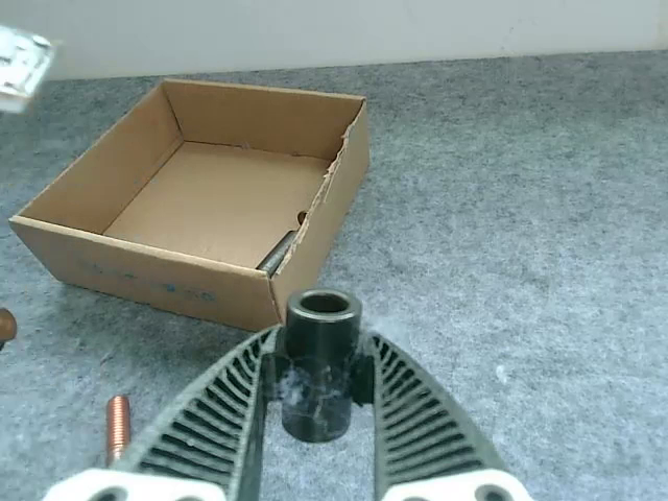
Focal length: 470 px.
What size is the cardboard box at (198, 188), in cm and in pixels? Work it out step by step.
Real size ≈ 16.6 cm
Opposite edges: (75, 161), (342, 221)
Size in the image = √((342 − 75)² + (221 − 161)²) = 274 px
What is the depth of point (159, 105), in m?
0.341
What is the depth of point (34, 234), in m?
0.250
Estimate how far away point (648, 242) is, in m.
0.267
